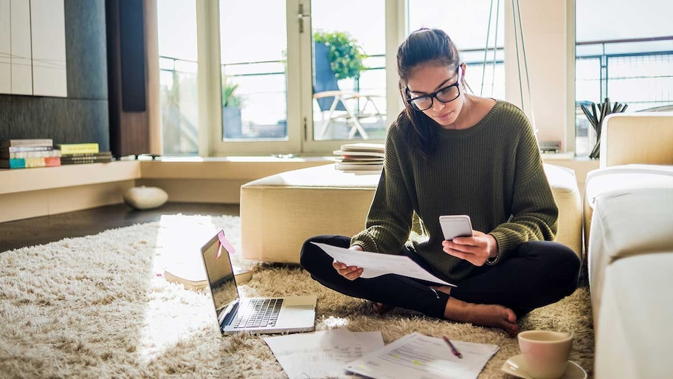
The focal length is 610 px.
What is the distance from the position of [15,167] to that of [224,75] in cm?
203

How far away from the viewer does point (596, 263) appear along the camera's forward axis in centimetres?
127

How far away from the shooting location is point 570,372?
128cm

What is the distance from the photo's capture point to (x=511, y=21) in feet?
13.9

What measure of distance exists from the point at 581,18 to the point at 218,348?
371 centimetres

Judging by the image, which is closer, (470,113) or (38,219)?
(470,113)

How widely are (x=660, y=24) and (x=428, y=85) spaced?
130 inches

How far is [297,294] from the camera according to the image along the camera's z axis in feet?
6.85

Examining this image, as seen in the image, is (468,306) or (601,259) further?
(468,306)

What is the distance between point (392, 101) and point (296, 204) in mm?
2562

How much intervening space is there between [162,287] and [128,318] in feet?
1.13

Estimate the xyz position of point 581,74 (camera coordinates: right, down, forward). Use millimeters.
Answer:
(1726, -810, 4297)

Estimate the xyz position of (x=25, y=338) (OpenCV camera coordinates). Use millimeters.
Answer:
(-861, 413, 1691)

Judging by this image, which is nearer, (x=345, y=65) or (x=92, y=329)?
(x=92, y=329)

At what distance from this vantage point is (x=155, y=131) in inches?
193

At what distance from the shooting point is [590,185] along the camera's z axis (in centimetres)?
227

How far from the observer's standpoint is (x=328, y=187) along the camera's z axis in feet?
7.85

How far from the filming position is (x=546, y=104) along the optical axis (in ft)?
13.5

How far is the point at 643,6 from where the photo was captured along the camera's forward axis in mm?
4117

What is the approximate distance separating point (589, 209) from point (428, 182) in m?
0.72

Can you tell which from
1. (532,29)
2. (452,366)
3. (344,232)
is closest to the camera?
(452,366)

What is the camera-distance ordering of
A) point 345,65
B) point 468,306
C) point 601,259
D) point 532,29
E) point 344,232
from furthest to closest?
point 345,65 > point 532,29 > point 344,232 > point 468,306 > point 601,259

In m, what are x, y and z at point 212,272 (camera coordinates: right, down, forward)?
(-0.35, 0.24, 1.73)
